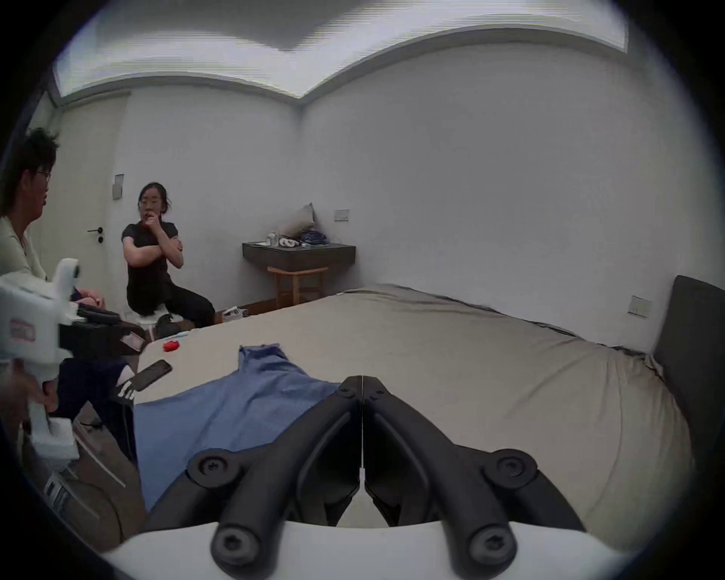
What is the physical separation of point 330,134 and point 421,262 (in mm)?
1455

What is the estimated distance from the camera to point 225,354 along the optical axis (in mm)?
579

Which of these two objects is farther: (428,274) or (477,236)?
(428,274)

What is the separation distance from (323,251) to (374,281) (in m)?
0.453

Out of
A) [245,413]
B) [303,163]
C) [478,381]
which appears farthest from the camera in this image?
[303,163]

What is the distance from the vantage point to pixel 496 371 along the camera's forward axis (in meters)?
0.567

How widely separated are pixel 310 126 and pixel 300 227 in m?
1.155

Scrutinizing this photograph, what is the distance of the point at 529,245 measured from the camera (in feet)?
2.941

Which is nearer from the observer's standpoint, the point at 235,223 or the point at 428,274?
the point at 428,274

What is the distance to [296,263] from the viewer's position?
131.4 centimetres

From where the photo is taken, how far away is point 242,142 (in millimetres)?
1536

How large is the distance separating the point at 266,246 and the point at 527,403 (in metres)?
1.676

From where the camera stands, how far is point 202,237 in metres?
1.555

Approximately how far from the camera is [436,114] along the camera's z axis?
1.029 metres

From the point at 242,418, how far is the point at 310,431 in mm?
423

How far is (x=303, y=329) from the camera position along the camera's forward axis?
80.3cm

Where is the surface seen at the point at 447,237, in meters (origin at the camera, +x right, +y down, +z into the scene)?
(0.515, -0.321, 1.210)

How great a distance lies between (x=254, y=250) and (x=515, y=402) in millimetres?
1889

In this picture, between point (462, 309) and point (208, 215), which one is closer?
point (462, 309)

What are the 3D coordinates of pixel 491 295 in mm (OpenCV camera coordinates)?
(738, 26, 1094)

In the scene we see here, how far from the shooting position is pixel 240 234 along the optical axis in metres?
1.799

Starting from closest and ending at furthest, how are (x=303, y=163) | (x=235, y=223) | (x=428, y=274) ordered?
(x=428, y=274)
(x=235, y=223)
(x=303, y=163)

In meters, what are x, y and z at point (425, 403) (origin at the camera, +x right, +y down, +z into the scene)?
(0.153, 0.273, 0.460)
